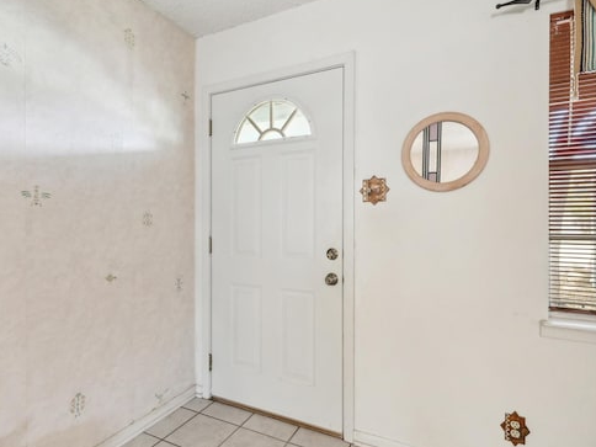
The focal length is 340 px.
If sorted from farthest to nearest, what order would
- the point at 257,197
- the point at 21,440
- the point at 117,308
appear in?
the point at 257,197 > the point at 117,308 > the point at 21,440

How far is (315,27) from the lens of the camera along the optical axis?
2.00 metres

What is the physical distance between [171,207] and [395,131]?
1405mm

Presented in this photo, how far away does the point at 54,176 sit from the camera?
4.90ft

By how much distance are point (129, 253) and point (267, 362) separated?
1.07 m

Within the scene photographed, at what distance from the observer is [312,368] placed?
2008 mm

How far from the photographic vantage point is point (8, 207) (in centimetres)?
132

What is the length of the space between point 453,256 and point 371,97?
3.01ft

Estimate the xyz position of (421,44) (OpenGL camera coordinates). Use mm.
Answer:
(607, 888, -1772)

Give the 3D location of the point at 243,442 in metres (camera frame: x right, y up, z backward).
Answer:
(-0.31, -1.20, -1.85)

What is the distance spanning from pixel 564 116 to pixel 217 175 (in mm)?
1834

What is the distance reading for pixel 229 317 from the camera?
2.25 m

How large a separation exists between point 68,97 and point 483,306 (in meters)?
2.18

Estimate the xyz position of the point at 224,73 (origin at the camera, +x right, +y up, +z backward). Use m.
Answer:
(-0.49, 1.00, -2.26)

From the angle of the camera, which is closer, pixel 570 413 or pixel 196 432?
pixel 570 413

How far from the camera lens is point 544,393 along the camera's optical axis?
157cm

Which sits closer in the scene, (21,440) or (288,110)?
(21,440)

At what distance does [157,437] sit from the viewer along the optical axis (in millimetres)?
1865

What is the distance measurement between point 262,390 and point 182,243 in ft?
3.54

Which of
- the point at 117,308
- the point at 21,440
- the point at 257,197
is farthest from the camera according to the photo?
the point at 257,197

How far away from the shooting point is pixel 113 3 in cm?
177

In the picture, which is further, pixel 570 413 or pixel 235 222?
pixel 235 222

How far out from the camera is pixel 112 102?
177 centimetres
